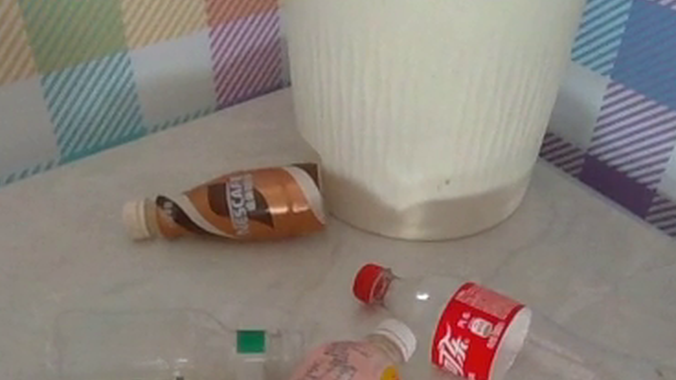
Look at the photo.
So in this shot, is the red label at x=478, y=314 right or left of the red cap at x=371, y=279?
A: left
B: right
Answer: B
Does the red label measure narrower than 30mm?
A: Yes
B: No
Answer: B
